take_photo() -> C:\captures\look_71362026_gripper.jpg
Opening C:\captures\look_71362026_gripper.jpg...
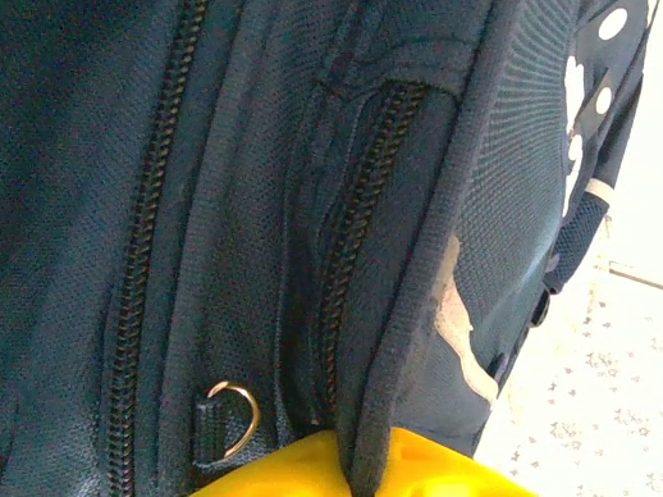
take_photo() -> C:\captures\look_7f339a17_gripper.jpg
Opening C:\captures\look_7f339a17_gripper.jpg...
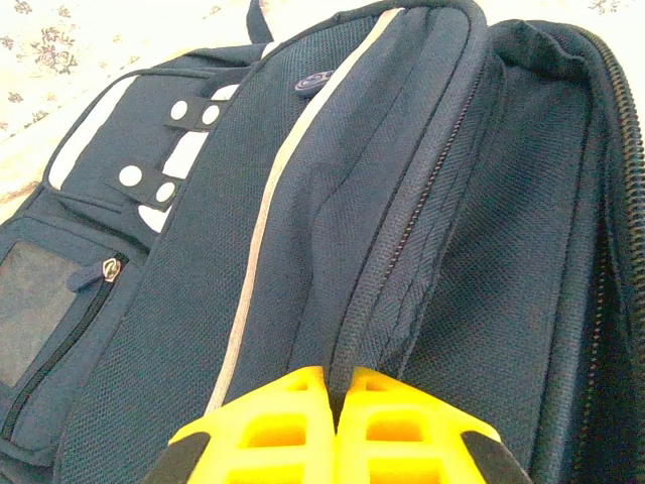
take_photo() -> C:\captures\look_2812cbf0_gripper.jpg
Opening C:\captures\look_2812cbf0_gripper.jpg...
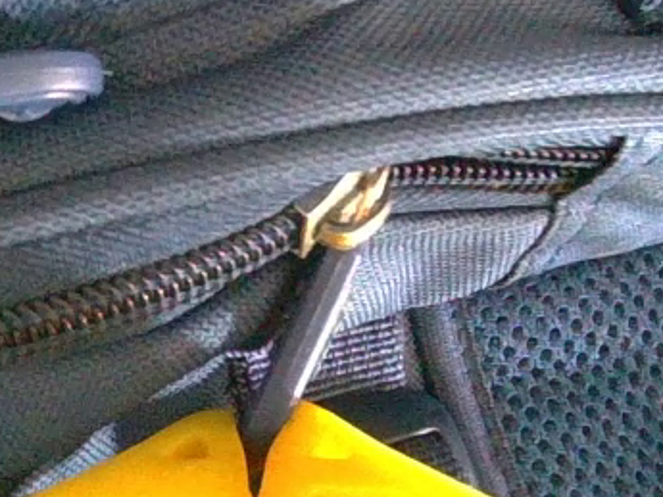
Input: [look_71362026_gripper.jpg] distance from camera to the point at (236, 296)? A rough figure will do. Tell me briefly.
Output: About 88 millimeters.
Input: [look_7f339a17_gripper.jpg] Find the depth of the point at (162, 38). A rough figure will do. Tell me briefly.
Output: 430 millimeters from the camera.
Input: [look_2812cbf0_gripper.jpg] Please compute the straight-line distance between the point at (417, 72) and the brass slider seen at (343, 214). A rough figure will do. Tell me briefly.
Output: roughly 17 millimeters
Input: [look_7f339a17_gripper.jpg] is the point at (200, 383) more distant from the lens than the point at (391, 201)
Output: Yep.
